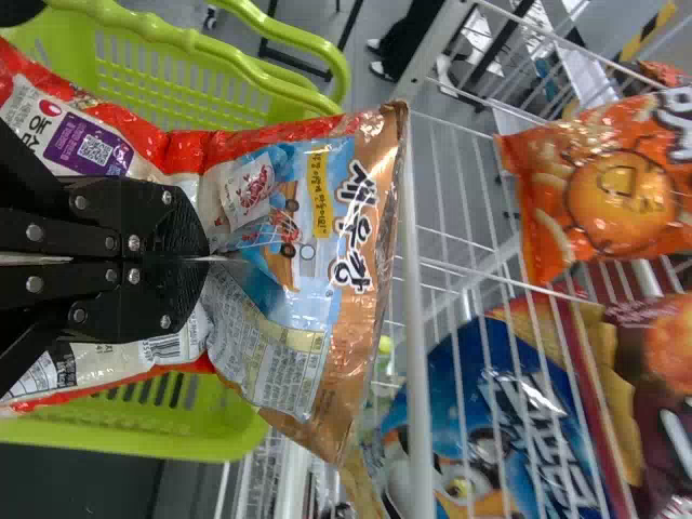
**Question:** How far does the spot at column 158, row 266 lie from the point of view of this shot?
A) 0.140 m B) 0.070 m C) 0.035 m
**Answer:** A) 0.140 m

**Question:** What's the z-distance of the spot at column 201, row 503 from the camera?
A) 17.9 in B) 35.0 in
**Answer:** B) 35.0 in

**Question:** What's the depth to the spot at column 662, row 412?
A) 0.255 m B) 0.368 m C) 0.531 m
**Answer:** A) 0.255 m

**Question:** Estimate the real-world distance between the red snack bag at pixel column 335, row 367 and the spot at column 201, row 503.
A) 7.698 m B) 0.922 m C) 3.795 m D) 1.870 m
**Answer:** B) 0.922 m

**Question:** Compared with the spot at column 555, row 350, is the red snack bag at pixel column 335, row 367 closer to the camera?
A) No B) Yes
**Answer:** B) Yes

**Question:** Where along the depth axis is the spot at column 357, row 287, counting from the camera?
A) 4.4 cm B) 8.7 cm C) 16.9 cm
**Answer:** C) 16.9 cm

